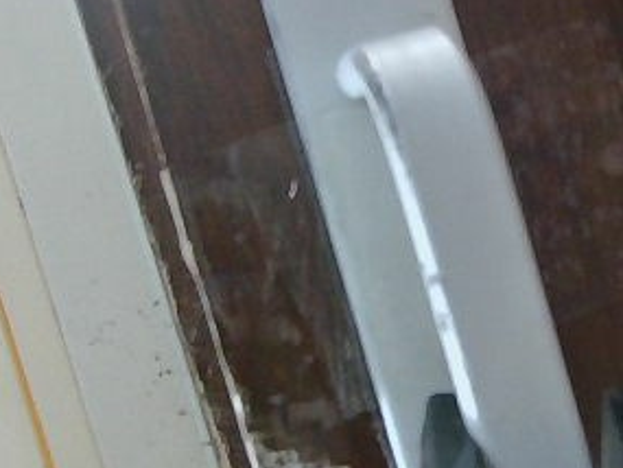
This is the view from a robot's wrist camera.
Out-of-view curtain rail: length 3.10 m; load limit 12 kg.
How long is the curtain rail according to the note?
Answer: 3.10 m
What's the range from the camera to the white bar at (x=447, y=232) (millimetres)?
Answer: 133 mm
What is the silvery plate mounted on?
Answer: The silvery plate is on a dark brown, wood-like surface.
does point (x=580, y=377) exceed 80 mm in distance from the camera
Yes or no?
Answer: Yes
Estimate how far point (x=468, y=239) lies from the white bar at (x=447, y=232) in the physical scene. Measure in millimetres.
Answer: 3 mm
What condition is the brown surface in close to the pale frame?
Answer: Worn and chipped
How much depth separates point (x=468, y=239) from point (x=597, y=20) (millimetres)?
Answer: 40 mm
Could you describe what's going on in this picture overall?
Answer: This is a tilted close-up of a silvery handle on a metal plate, fixed to a dark brown, wood-like surface. A pale, speckled frame runs along the left side, and the brown surface near it looks worn and chipped. Part of a dark object shows at the bottom edge.
